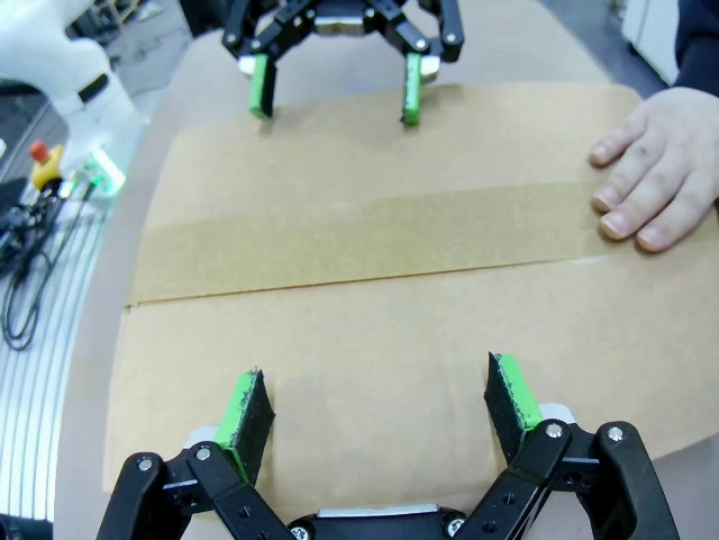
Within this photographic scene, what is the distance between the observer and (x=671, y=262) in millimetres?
162

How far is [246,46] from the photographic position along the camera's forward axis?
0.736ft

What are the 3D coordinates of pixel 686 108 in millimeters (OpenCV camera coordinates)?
(188, -98, 166)

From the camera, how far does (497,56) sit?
1.477ft

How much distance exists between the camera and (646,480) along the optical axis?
66mm

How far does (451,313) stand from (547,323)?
0.041 m

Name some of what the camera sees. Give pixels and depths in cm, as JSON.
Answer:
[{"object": "lid", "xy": [371, 305], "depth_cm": 17.1}, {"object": "red button", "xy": [38, 153], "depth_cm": 59.4}]

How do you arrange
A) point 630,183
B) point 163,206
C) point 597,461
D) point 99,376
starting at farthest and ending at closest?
1. point 99,376
2. point 163,206
3. point 630,183
4. point 597,461

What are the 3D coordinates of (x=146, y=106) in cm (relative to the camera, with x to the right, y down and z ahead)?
(-124.7, -100.5, 201.1)

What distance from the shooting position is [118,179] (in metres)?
0.572

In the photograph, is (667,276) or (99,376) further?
(99,376)

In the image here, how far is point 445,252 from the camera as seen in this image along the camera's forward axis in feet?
0.594

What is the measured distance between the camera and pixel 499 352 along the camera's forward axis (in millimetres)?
153

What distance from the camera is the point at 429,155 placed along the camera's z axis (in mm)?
216

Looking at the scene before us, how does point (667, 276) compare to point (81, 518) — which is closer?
point (667, 276)

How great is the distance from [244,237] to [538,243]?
0.468ft

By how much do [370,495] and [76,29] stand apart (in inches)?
172.16

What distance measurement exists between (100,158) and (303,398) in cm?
58.7
